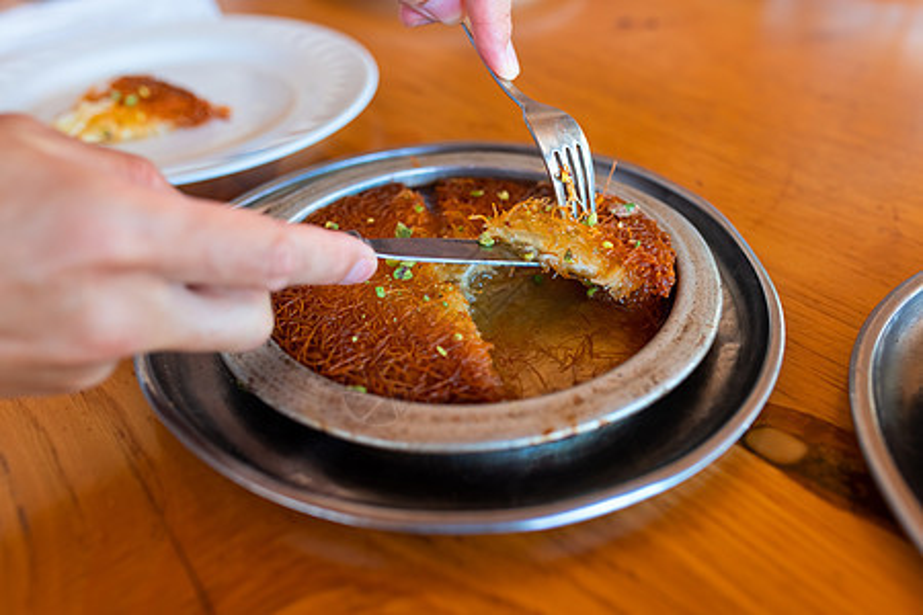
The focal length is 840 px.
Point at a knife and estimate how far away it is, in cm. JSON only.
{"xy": [446, 251], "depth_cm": 31.9}
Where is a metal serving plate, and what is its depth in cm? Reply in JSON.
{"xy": [511, 470], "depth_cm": 25.7}
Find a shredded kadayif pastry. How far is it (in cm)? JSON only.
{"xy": [433, 298], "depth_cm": 32.2}
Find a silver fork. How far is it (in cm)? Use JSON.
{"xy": [556, 146], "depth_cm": 34.1}
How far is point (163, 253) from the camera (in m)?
0.210
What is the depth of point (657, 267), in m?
0.311
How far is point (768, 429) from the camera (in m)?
0.276
